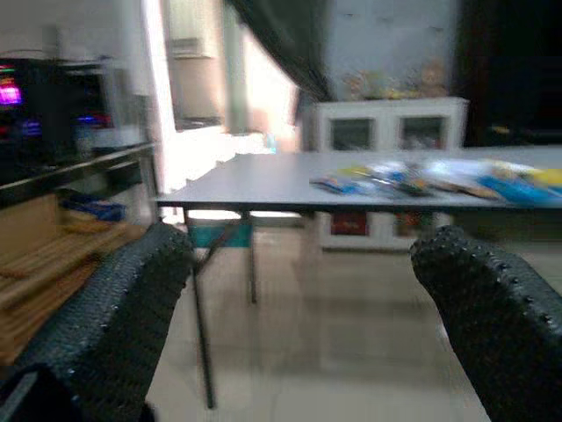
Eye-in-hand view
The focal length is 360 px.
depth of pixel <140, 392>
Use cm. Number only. 7.4
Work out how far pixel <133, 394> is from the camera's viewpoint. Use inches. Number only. 2.8
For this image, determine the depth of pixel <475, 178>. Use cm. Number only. 76.6
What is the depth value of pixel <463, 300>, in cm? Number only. 8.2
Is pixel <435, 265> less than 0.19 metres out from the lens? yep
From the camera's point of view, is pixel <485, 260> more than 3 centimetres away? yep
